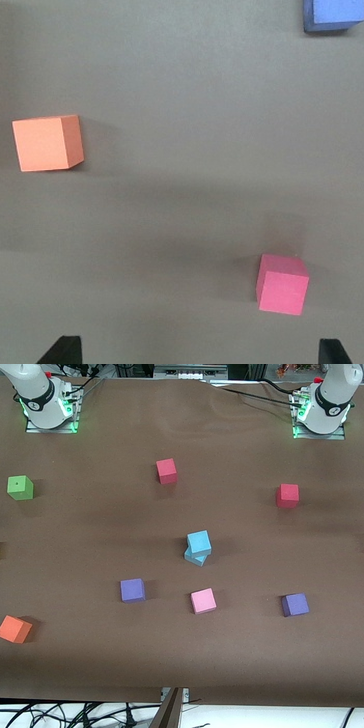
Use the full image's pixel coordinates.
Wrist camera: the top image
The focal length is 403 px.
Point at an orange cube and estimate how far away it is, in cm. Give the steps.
Position in the image: (49, 142)
Endpoints: (15, 147), (83, 140)
Apparent size = √((83 - 15)² + (147 - 140)²) = 68 px
Actual size ≈ 8.3 cm
Depth = focal length × actual size / apparent size = 403 × 8.3 / 68 = 49.2 cm
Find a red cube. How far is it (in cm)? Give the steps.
Position in the image: (283, 285)
Endpoints: (278, 312), (286, 257)
Apparent size = √((286 - 278)² + (312 - 257)²) = 56 px
Actual size ≈ 7.8 cm
Depth = focal length × actual size / apparent size = 403 × 7.8 / 56 = 56.1 cm
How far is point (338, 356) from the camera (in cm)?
13.1
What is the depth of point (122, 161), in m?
0.55
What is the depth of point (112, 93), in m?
0.53
